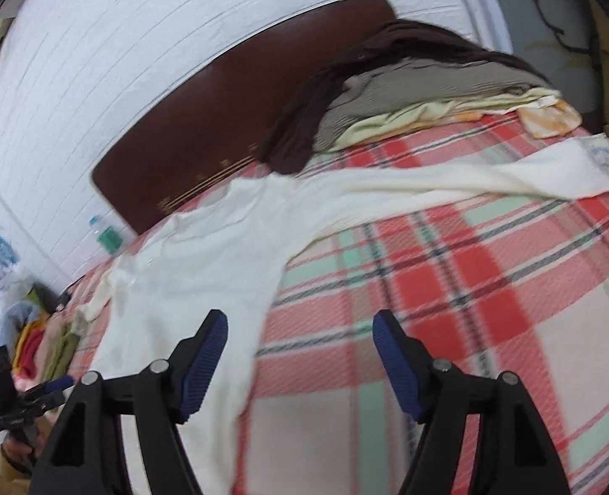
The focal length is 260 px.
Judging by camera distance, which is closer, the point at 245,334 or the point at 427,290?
the point at 427,290

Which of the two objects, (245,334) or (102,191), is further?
(102,191)

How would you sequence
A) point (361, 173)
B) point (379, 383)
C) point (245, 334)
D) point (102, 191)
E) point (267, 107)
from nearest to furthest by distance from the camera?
point (379, 383) < point (245, 334) < point (361, 173) < point (267, 107) < point (102, 191)

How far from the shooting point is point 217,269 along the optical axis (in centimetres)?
32.8

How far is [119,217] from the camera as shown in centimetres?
67.3

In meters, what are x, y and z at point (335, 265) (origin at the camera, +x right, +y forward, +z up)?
(0.028, 0.236, -0.017)

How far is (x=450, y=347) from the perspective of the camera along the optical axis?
0.138 meters

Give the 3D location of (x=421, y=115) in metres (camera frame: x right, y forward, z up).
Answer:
(0.161, 0.295, 0.180)

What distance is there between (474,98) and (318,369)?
0.371 metres

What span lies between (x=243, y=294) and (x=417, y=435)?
0.710 ft

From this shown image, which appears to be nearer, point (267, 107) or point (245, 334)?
point (245, 334)

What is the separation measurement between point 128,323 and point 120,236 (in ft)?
1.767

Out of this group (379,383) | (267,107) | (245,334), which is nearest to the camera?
(379,383)

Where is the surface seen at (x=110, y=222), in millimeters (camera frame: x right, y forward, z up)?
(-659, 702, 85)

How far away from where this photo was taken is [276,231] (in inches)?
12.38

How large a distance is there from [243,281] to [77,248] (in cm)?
100.3

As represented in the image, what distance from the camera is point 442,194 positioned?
0.226 m

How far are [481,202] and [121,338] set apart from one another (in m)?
0.532

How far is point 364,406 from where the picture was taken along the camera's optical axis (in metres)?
0.139

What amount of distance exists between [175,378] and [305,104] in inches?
16.92

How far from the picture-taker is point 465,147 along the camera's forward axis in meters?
0.254

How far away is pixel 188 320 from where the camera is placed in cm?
28.4

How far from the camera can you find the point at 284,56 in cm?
37.8
